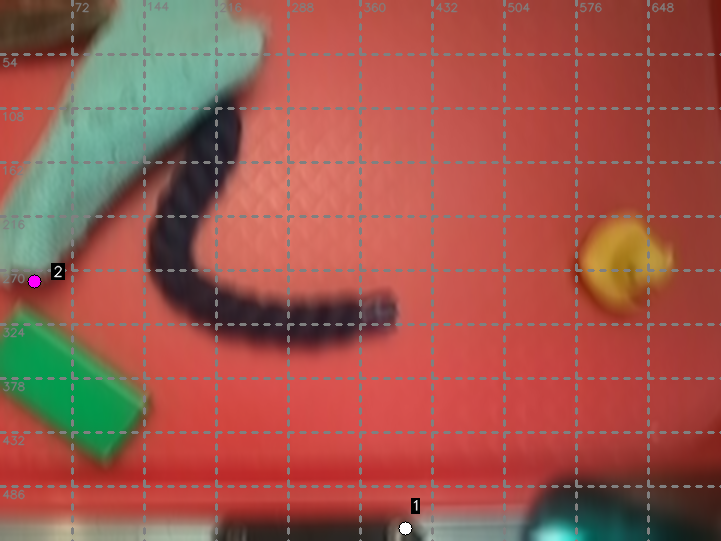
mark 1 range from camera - 0.273 metres.
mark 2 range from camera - 0.281 metres.
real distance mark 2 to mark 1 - 0.173 metres.
